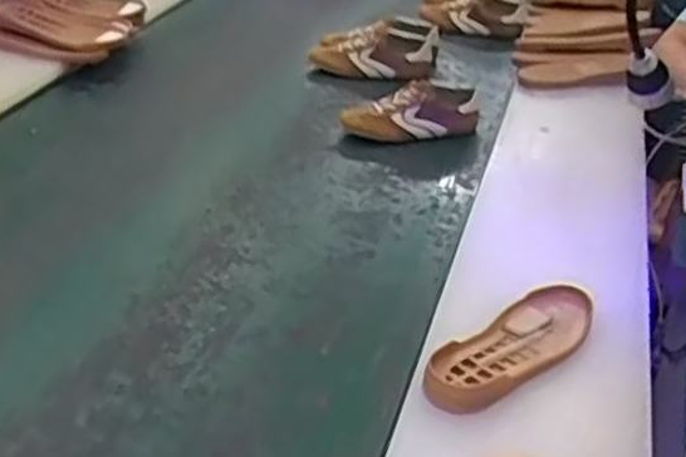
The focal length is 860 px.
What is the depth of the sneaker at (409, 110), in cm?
153.4
